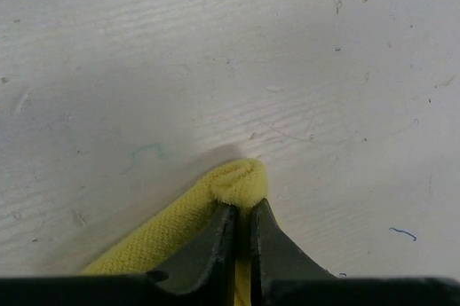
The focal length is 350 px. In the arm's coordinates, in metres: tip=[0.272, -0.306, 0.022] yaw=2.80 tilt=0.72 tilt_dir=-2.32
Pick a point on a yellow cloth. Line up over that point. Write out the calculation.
Yellow cloth: pixel (238, 183)
Where the gripper would land: (240, 194)
Gap right in the picture ~ -0.005 m
Gap up in the picture ~ 0.010 m
Picture right, in the arm's axes = (cos(yaw), sin(yaw)) = (cos(2.80), sin(2.80)) = (-0.942, 0.335)
Picture up, in the arm's axes = (-sin(yaw), cos(yaw)) = (-0.335, -0.942)
Move = gap right * picture right + gap up * picture up = -0.005 * (-0.942, 0.335) + 0.010 * (-0.335, -0.942) = (0.001, -0.011) m
New position = tip + move = (0.272, -0.306) + (0.001, -0.011) = (0.273, -0.317) m
Length of the move = sqrt(0.001**2 + (-0.011)**2) = 0.011 m
Already lined up (within 0.02 m)? 0.011 < 0.02, so yes
